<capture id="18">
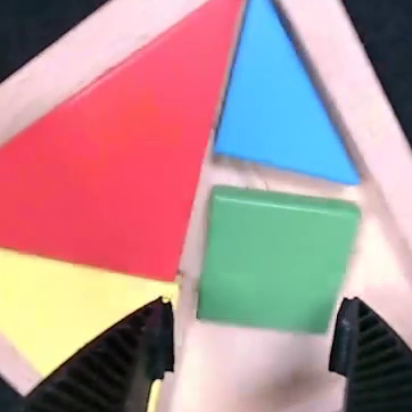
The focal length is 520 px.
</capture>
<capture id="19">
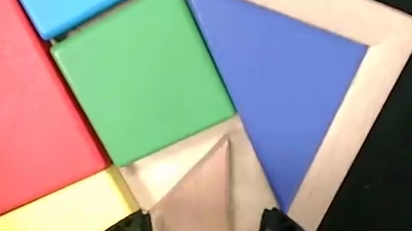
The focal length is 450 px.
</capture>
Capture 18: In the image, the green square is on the right.
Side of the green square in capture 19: left.
